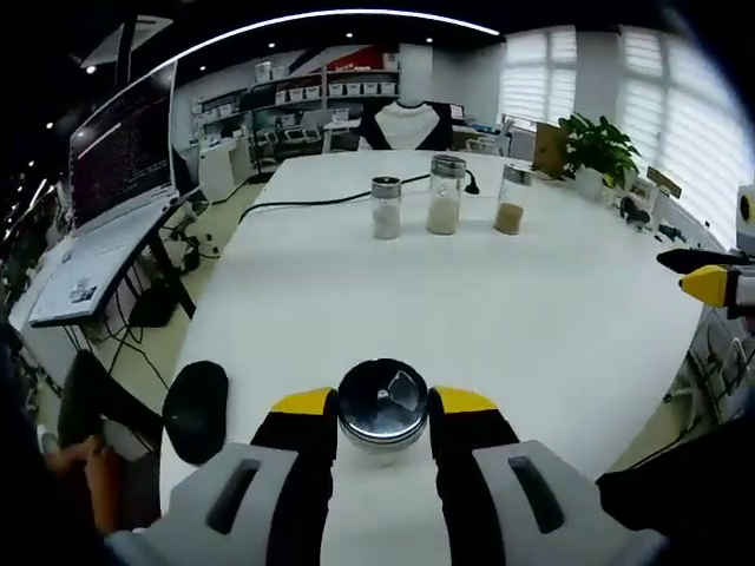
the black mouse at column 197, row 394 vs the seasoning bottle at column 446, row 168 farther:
the seasoning bottle
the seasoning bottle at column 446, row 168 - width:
4.7 cm
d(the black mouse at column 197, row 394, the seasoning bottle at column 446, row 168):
40.9 cm
